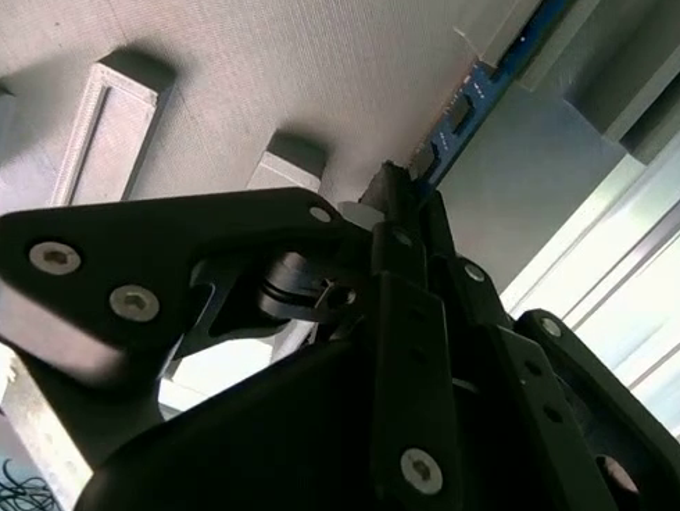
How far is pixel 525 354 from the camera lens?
97mm

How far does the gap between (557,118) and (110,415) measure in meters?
0.130

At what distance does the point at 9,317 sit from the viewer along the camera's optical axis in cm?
7.2

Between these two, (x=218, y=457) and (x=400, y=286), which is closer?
(x=218, y=457)

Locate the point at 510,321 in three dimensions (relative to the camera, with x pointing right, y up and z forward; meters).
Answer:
(0.036, -0.014, 0.116)

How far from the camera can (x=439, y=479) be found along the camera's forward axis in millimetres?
66

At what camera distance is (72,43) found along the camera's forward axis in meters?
0.145

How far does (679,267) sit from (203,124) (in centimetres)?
15.8

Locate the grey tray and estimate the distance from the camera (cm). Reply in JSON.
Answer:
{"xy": [268, 24], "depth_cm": 13.9}

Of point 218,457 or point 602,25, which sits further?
point 602,25

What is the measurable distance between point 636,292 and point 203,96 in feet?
0.505

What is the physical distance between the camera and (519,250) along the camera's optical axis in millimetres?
171

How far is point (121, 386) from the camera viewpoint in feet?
0.239

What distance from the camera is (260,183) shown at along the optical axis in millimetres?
154

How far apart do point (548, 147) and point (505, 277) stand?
4.5cm

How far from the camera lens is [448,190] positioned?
161mm

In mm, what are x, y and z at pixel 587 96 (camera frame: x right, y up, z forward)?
(65, 41, 139)

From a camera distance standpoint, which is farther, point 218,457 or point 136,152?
point 136,152
